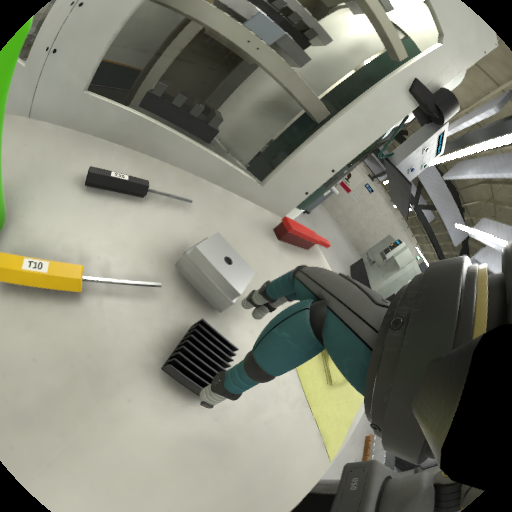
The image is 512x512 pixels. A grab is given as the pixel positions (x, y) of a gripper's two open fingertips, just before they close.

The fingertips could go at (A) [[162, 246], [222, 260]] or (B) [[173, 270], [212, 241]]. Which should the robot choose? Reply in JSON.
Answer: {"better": "B", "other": "slips"}

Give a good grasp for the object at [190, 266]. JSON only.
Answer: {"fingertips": [[183, 251], [231, 310]]}

